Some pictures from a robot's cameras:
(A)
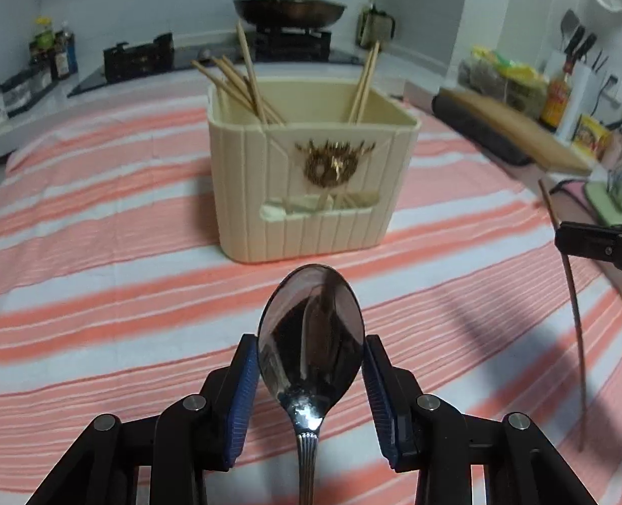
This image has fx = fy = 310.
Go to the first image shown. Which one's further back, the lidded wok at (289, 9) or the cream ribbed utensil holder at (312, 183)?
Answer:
lidded wok
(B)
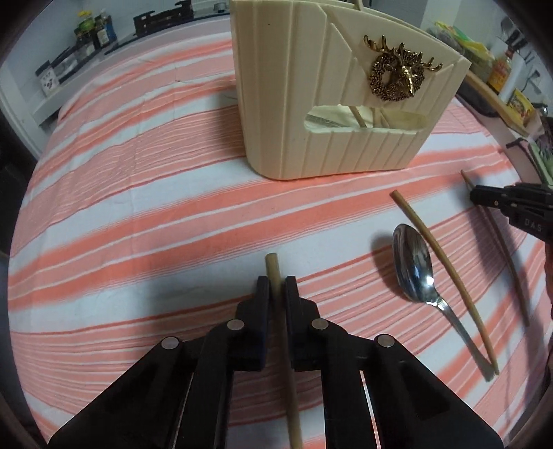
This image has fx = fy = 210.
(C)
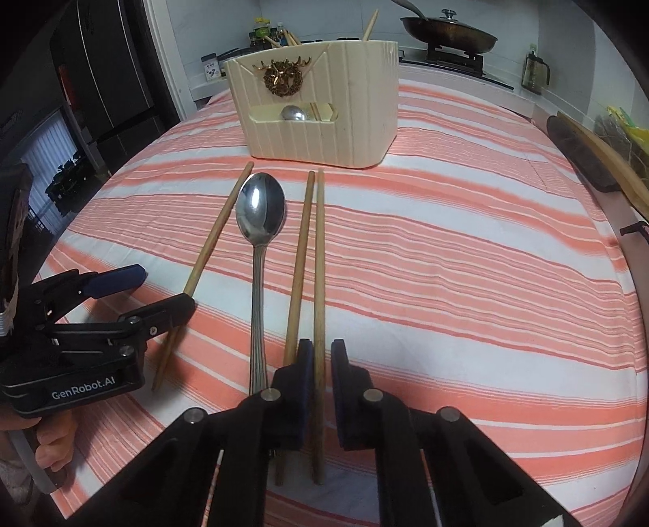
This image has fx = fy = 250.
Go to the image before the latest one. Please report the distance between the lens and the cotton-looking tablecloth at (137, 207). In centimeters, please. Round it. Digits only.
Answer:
14
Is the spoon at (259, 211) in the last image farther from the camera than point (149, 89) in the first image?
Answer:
no
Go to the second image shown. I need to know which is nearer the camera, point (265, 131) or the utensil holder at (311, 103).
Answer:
utensil holder at (311, 103)
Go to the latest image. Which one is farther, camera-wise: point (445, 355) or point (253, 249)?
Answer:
point (253, 249)
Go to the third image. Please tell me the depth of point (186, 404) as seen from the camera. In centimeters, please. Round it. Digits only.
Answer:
11
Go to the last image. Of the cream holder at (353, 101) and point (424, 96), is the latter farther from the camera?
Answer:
yes
